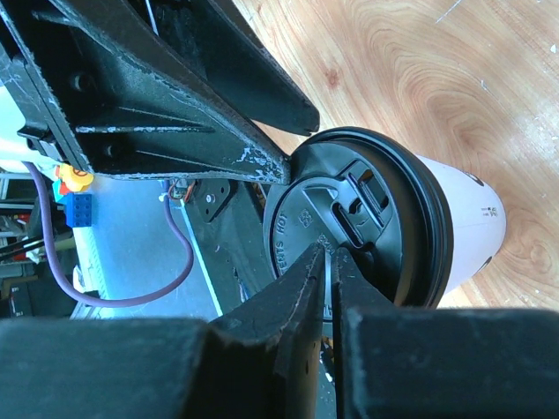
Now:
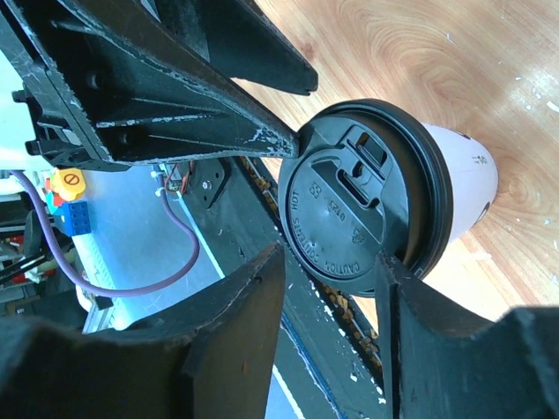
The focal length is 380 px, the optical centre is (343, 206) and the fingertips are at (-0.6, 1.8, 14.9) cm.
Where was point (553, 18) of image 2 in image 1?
out of view
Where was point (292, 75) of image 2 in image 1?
[291, 112]
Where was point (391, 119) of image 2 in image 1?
[400, 160]
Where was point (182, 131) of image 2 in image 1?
[168, 146]
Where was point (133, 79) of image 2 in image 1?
[120, 86]
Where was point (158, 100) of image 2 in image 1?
[145, 110]
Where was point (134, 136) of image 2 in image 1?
[119, 149]
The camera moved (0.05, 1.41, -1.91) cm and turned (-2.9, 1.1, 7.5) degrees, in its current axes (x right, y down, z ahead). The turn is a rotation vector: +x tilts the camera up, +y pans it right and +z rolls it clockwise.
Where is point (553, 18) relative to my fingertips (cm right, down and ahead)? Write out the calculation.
Match in image 1: out of view, so can't triangulate
Depth ≈ 20.4 cm
Right of the camera ≈ 11.4 cm
Down from the camera ≈ -10.2 cm
From the fingertips = (right, down, depth) - fingertips = (11.4, -10.2, 20.4) - (-0.6, 1.8, 14.9) = (12.0, -12.0, 5.5) cm
Would closing now pinch that exact spot? no
